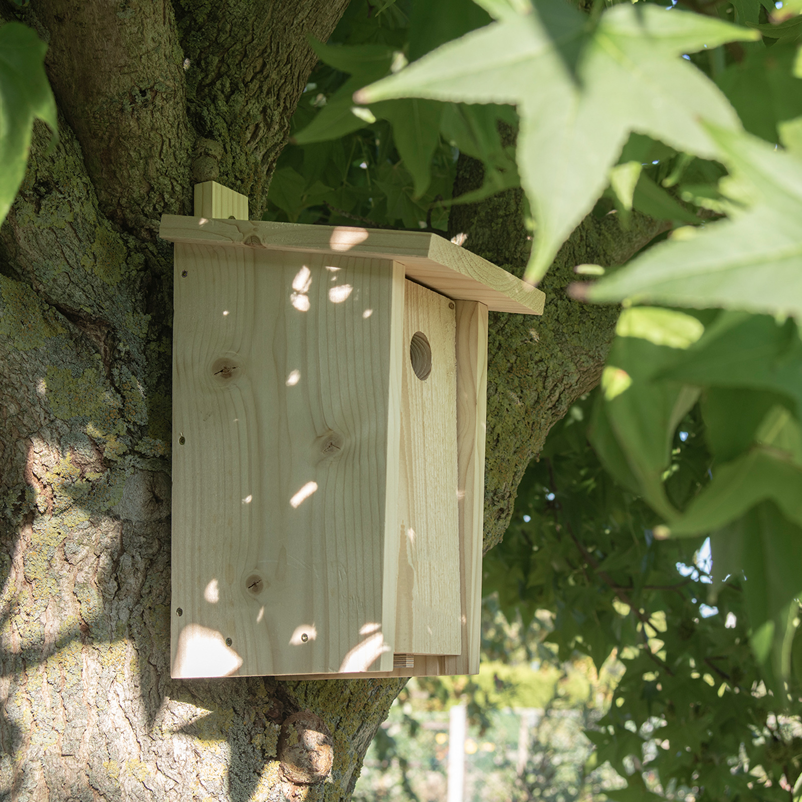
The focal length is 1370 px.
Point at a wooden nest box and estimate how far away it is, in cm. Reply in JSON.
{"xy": [328, 447], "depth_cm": 85.9}
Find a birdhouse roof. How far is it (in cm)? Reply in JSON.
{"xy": [374, 243], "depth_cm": 85.6}
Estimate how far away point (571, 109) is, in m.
0.521
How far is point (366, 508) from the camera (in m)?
0.851
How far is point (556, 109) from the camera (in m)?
0.521
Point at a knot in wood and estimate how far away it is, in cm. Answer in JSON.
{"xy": [306, 749], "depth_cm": 87.0}
